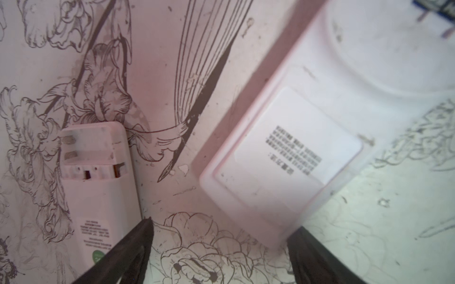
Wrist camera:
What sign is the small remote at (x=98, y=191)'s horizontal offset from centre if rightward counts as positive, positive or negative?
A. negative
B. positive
A. negative
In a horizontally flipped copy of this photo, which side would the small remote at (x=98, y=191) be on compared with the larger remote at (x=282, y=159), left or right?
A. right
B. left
A. right
